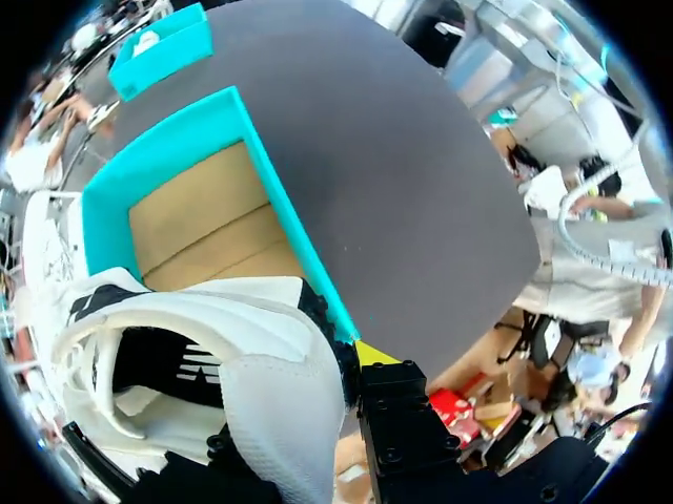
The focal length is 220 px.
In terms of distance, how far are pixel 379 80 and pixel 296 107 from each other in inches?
9.76

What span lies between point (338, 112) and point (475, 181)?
362mm

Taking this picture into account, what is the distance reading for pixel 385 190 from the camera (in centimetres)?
39.2

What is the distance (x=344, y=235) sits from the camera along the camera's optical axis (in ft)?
1.212

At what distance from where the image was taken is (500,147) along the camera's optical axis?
1.522 m

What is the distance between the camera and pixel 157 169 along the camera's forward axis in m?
0.270

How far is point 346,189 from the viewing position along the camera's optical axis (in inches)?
14.90

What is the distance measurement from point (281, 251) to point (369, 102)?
387 mm

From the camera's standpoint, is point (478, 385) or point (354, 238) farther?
point (478, 385)

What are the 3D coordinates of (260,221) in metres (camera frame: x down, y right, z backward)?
(-0.058, -0.120, -0.342)

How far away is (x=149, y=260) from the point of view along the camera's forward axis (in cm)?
29.6

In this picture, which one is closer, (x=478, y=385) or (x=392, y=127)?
(x=392, y=127)

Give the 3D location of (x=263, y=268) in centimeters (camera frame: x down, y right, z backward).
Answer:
(1.7, -11.1, -33.6)

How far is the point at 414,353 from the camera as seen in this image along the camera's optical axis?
37.2 cm

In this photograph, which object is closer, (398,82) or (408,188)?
(408,188)

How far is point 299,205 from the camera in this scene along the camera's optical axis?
36.1 cm

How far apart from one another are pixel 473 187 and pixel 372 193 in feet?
0.904

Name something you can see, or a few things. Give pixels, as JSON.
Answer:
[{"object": "white shoe", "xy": [253, 358]}]
